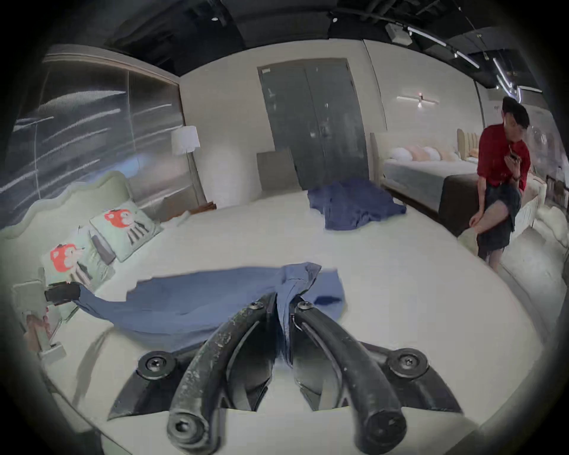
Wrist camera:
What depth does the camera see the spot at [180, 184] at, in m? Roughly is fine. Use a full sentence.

The z-distance from the camera to the spot at [180, 184] is 2.1 m.

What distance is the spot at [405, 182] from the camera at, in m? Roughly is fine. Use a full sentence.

From where the picture was taken, the spot at [405, 182] is about 1.7 m away.

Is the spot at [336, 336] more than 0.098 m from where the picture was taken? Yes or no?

no

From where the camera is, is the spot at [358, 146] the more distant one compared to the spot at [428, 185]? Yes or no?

yes

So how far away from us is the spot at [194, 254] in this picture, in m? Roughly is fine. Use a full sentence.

The camera sees the spot at [194, 254] at a depth of 0.6 m.

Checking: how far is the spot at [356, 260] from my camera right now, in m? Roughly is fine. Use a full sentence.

The distance from the camera to the spot at [356, 260] comes out to 0.4 m.

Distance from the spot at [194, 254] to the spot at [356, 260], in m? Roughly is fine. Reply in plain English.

Straight-line distance, the spot at [356, 260] to the spot at [194, 254]: 0.5 m.

